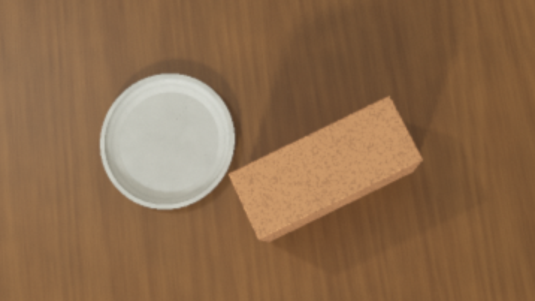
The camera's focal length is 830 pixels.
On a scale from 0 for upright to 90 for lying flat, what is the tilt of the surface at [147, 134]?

around 90 degrees

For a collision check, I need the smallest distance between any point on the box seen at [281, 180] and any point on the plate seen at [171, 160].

around 0.019m

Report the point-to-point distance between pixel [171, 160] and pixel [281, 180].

around 0.163m

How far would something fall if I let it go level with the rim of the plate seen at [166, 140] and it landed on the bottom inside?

around 0.010m

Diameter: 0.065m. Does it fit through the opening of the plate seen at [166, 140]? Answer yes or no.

yes

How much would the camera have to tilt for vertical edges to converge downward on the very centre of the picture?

around 9 degrees

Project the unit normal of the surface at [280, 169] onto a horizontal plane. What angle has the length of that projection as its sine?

around 0 degrees

